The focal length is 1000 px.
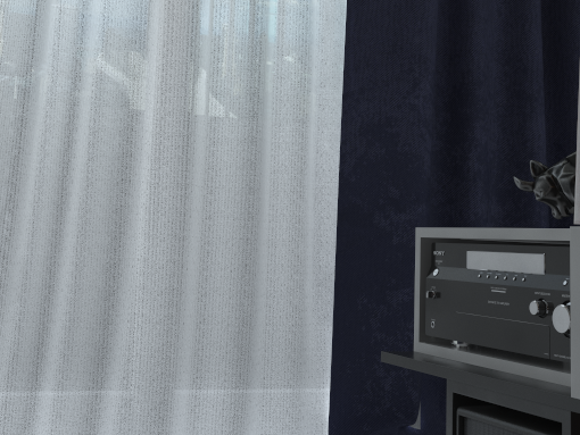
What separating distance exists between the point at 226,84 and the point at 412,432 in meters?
0.92

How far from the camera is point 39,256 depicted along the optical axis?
2104 millimetres

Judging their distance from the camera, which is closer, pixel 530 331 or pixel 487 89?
pixel 530 331

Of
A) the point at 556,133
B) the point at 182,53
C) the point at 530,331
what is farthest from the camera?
the point at 556,133

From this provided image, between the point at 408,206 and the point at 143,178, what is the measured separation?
0.64m

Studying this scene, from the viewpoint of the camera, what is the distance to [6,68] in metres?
2.07

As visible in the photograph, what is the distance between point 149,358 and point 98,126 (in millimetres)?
511

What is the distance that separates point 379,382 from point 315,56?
2.54 feet

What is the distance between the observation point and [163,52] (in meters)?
2.23

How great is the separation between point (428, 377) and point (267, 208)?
583 millimetres

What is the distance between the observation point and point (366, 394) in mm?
2399

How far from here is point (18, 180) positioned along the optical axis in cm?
204

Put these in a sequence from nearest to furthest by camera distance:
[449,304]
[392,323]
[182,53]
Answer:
[449,304], [182,53], [392,323]

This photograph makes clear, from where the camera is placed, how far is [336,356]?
238 cm

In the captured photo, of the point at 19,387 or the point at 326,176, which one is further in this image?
the point at 326,176

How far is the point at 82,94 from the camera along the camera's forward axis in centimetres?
213

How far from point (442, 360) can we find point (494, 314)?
0.12 meters

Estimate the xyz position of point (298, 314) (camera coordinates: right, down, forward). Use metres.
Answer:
(0.02, 0.22, 2.33)

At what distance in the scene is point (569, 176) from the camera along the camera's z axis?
158 centimetres

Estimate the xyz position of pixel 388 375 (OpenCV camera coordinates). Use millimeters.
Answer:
(225, 360, 2399)

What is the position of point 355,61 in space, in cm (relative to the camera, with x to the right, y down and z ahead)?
(16, -37, 238)

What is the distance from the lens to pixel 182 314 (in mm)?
2207

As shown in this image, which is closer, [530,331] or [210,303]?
[530,331]
